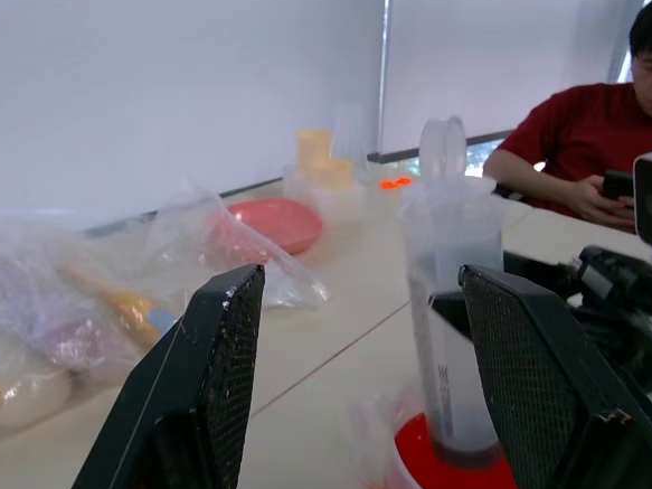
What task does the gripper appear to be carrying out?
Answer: The gripper appears to be positioned to grasp or handle the translucent plastic tube.
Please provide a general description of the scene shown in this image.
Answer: Two black gripper fingers with textured inner pads extend over a light-coloured table, with a translucent, graduated plastic tube standing in a red base near the right finger. Clear plastic bags, a red dish and yellow items lie farther back on the table. A person in a red shirt is seated at the right, holding a dark handheld device.
Camera-wise, the syringe @ (449, 384) or the surface at (561, 316), which is closer?
Answer: the surface at (561, 316)
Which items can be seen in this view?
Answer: Gripper fingers, a translucent tube, a red base, plastic bags, a red dish, yellow items, a table and a person.
